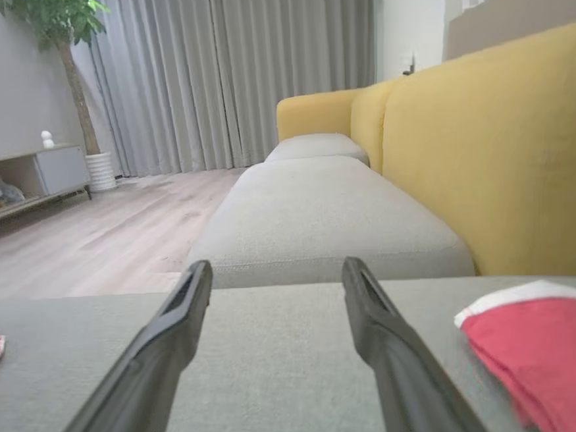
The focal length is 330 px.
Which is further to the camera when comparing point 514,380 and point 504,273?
point 504,273

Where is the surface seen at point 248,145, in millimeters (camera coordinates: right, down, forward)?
(-443, -773, 3667)

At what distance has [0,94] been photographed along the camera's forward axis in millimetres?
2393

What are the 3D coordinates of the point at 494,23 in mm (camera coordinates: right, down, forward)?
(708, -662, 1178)

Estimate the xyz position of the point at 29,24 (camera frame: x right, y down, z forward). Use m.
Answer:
(-2.216, -1.652, 2.731)

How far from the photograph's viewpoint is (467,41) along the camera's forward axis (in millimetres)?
1392

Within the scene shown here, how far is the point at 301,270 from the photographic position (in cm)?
58.6

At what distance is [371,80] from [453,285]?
3.393 metres

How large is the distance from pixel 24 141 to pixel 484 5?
315.5 centimetres

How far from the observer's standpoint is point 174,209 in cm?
223.4

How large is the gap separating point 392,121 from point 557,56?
2.852 ft

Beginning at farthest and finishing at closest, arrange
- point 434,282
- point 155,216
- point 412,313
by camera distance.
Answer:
point 155,216
point 434,282
point 412,313

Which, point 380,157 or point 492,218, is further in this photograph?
point 380,157

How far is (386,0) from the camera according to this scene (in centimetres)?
266.1

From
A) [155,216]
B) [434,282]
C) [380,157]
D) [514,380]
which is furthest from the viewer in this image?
[155,216]

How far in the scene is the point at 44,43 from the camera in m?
2.830

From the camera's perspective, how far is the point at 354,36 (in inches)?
130.00

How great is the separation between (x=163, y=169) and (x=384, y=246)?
3640mm

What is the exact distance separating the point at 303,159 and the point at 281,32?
2.408 metres

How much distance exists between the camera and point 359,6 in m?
3.222

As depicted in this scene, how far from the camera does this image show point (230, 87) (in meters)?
3.499

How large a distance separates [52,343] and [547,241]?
681 millimetres

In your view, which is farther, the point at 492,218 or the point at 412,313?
the point at 492,218
